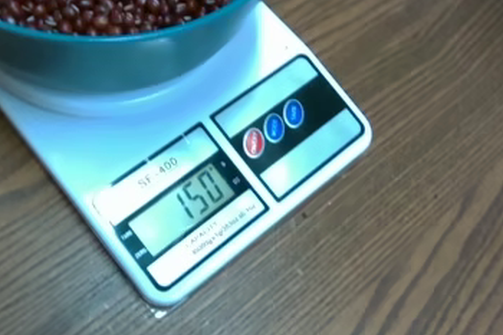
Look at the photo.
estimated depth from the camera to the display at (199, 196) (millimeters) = 226
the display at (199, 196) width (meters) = 0.021
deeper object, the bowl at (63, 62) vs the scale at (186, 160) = scale
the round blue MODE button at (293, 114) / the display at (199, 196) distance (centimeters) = 6.9
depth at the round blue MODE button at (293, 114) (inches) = 9.6
